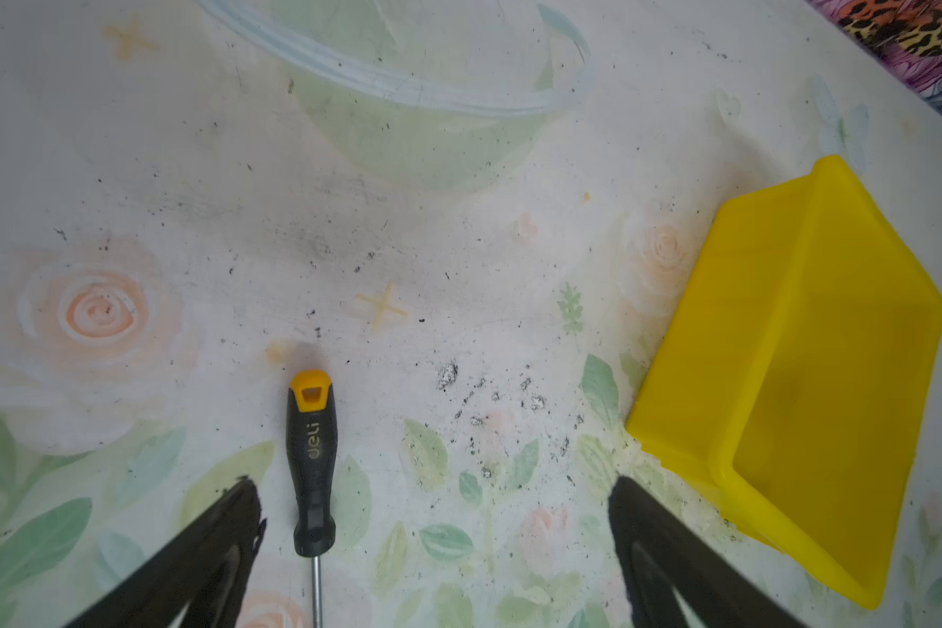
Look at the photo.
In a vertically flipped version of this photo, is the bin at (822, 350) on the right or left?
right
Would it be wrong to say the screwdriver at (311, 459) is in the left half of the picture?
no
